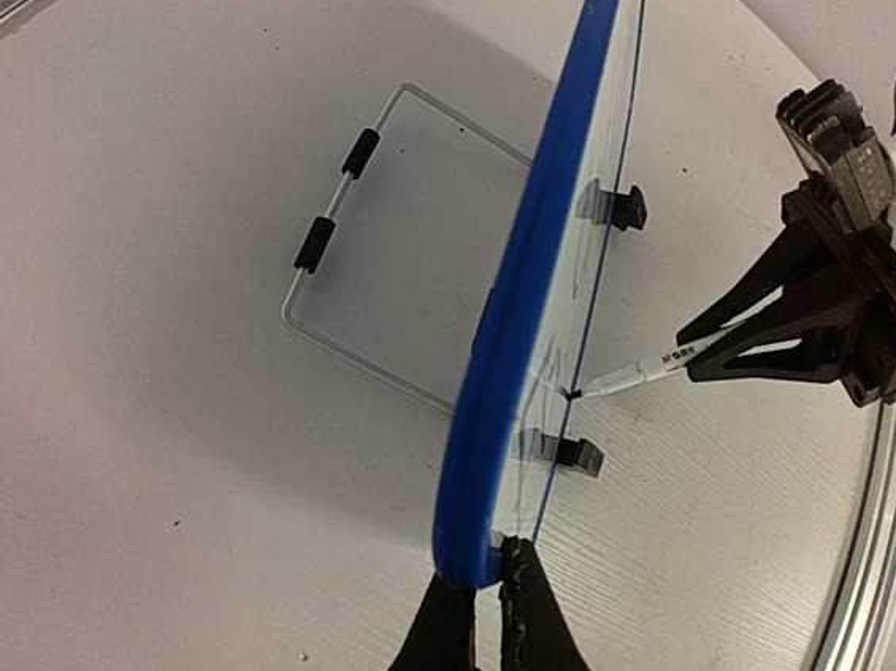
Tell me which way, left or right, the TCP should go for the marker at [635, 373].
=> Right
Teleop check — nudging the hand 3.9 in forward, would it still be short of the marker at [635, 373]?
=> Yes
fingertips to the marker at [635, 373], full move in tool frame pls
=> 2.5 in to the right, 2.0 in down and 5.3 in forward
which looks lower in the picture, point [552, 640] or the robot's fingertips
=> Point [552, 640]
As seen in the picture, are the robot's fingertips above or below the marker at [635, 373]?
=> Below
